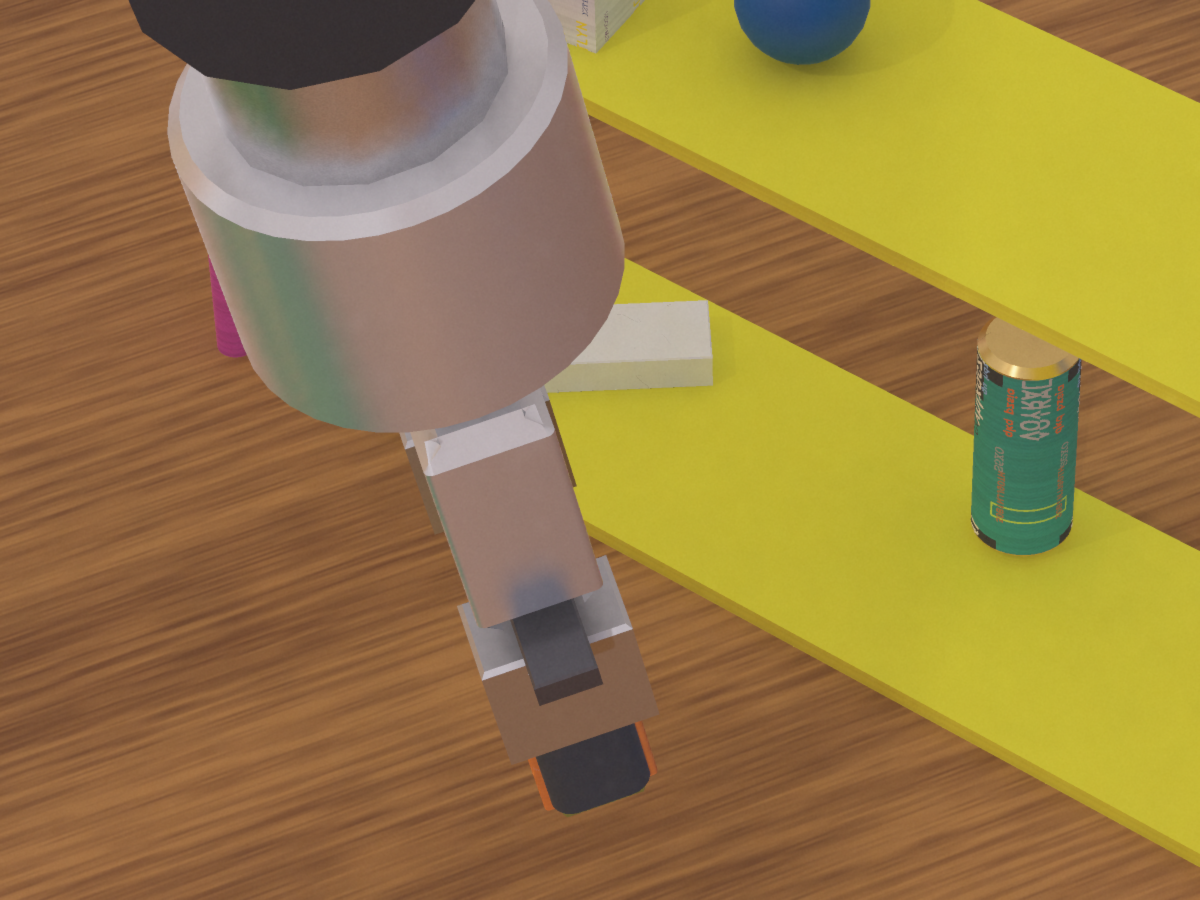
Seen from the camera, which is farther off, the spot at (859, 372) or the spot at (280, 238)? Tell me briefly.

The spot at (859, 372), I'd say.

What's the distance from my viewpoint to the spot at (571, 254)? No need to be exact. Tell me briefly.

About 0.9 m.

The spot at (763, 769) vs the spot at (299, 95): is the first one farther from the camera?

yes

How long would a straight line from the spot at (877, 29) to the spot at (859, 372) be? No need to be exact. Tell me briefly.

0.3 m or so.

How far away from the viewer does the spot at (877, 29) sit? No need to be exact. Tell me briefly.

Maybe 2.6 m.

